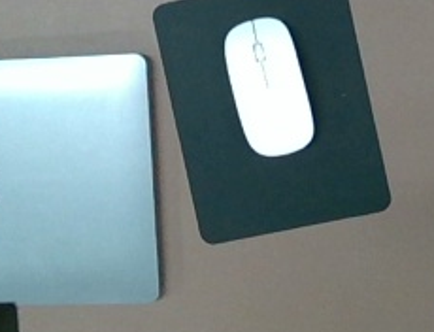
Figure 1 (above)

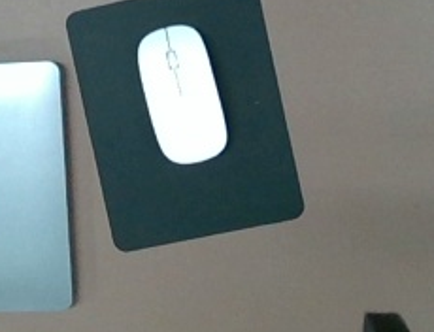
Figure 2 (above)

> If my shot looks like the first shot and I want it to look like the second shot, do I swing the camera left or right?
Right.
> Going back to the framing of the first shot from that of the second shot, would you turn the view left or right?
Left.
